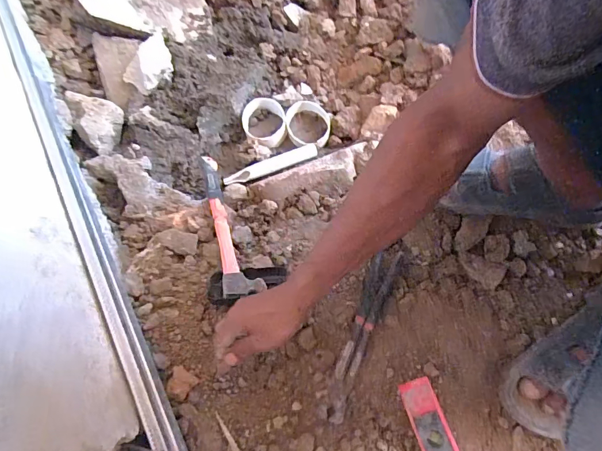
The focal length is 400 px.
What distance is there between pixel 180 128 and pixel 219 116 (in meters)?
0.078

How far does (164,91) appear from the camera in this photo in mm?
807

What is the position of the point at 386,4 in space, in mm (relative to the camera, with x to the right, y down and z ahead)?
(174, -451, 822)

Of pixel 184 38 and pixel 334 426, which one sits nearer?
pixel 334 426

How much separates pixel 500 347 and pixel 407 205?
0.271m

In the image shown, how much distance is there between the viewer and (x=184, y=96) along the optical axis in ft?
2.630

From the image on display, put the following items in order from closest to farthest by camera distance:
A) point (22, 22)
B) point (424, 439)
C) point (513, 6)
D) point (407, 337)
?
point (513, 6)
point (424, 439)
point (407, 337)
point (22, 22)

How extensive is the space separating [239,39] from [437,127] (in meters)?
0.628

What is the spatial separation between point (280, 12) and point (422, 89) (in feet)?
1.171

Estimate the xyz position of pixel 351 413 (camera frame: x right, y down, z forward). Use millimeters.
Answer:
(62, 231, 485)

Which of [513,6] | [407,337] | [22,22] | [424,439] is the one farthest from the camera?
[22,22]

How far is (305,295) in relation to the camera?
424 mm

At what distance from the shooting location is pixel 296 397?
515 mm

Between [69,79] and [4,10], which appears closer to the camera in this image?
[4,10]

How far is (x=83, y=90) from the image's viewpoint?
87.8cm

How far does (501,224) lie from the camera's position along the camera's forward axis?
1.881ft

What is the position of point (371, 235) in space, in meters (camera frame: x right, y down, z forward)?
(0.072, 0.010, 0.407)

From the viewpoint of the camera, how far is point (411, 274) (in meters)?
0.582

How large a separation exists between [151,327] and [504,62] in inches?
20.06

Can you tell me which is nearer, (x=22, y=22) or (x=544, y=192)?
(x=544, y=192)

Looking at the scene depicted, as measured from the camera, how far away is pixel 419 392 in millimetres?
484

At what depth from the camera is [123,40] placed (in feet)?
2.681

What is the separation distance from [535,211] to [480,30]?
36.8 centimetres
